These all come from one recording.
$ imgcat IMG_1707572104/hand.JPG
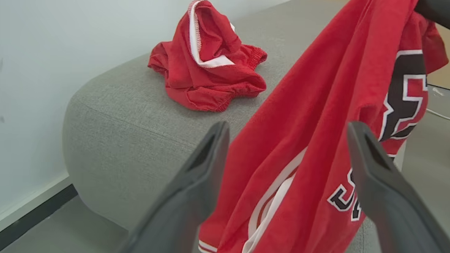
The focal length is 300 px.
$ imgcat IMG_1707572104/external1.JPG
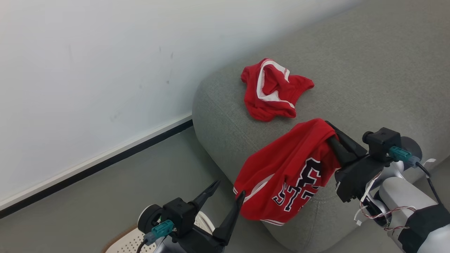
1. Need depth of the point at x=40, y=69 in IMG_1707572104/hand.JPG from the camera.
60.2 centimetres
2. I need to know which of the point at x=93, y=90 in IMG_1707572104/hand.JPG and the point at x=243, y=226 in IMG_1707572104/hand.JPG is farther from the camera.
the point at x=93, y=90 in IMG_1707572104/hand.JPG
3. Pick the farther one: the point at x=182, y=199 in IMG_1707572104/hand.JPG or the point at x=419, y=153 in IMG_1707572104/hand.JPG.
the point at x=419, y=153 in IMG_1707572104/hand.JPG
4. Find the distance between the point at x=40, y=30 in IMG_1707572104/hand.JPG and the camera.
57.9 centimetres
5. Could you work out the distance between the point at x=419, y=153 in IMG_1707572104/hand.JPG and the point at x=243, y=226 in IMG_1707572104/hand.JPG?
87.9 centimetres
